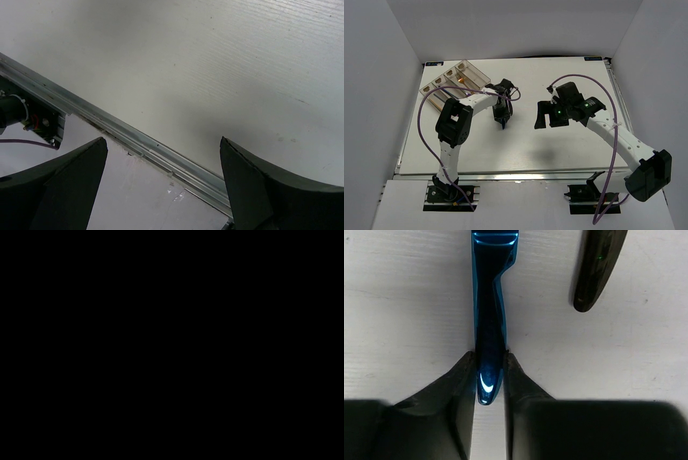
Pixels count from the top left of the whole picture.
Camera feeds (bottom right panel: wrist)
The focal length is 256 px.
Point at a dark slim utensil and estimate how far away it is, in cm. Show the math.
Pixel: (607, 242)
Endpoints: (583, 234), (622, 244)
Apparent size = √((622 − 583)² + (244 − 234)²) = 40 px
Actual size ≈ 1.7 cm
Distance from the camera = focal length × actual size / apparent size = 256 × 1.7 / 40 = 10.9 cm
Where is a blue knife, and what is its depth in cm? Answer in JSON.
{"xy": [492, 268], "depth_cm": 11.2}
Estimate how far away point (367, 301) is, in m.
0.123
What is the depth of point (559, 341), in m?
0.145
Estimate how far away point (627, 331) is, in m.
0.143
